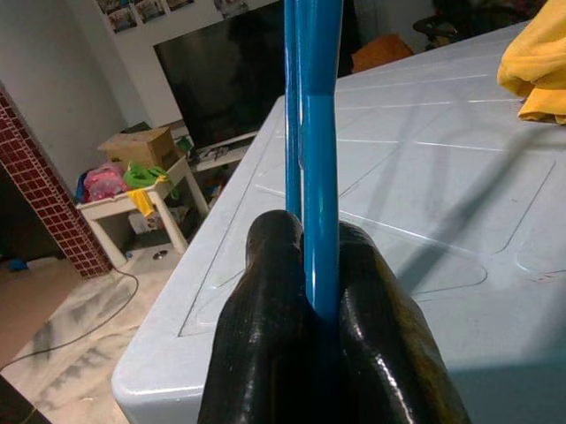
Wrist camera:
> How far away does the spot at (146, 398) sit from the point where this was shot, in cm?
15.3
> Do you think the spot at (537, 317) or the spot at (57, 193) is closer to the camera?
spot at (537, 317)
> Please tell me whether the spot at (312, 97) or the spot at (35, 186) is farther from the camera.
spot at (35, 186)
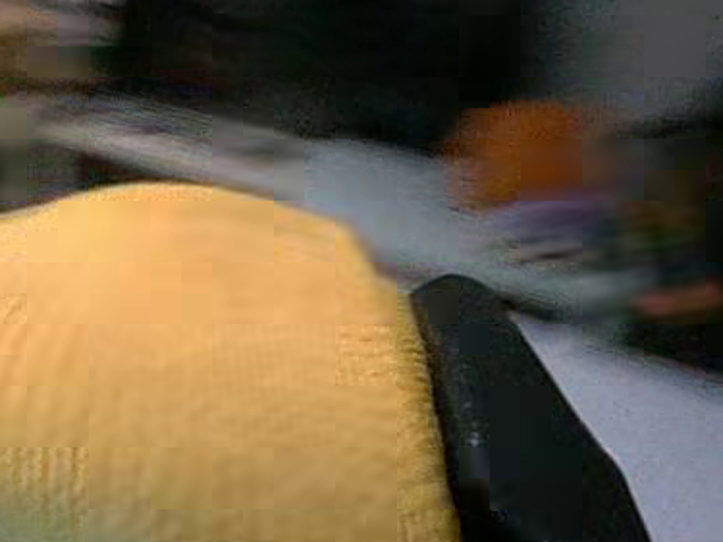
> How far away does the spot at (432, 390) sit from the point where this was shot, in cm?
6.8
